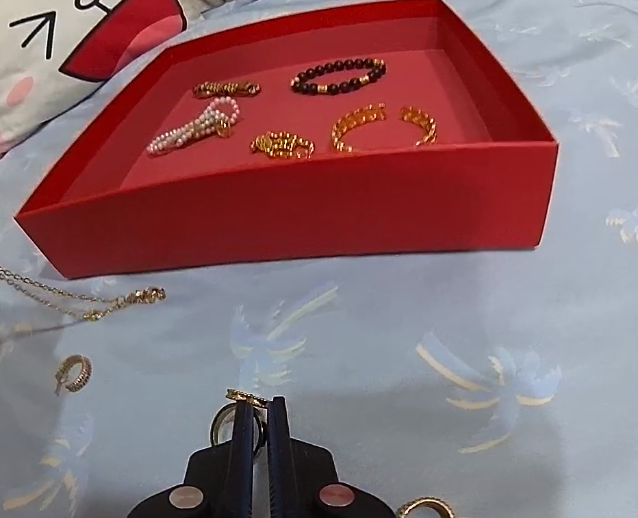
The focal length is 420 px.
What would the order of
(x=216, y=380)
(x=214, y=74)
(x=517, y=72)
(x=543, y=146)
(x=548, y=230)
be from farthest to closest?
(x=214, y=74)
(x=517, y=72)
(x=548, y=230)
(x=216, y=380)
(x=543, y=146)

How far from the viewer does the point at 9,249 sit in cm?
25.2

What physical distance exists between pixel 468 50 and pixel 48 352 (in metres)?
0.296

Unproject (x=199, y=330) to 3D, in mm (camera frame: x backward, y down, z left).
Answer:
(-166, 29, 48)

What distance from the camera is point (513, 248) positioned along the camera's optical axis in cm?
16.5

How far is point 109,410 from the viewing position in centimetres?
14.6

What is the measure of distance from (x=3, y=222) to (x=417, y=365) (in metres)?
0.340

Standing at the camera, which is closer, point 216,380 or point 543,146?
point 543,146

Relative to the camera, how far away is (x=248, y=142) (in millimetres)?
263

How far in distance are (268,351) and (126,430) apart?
63 millimetres

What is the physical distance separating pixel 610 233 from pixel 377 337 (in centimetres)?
12.2

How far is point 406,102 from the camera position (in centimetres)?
26.0

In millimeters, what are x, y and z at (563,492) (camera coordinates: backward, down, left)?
(-97, 65, -76)

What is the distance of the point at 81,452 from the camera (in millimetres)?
134

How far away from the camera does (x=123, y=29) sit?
44.5cm

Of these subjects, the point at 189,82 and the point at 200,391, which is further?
the point at 189,82

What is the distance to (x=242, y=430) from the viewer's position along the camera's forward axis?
96mm

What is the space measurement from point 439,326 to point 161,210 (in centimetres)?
11.7

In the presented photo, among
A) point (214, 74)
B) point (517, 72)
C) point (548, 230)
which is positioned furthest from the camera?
point (214, 74)

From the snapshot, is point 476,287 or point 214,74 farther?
point 214,74

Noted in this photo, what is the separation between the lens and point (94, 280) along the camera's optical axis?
202 mm

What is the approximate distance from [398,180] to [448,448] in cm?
9.0

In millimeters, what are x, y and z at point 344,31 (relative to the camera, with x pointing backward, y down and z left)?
(-319, -190, -27)
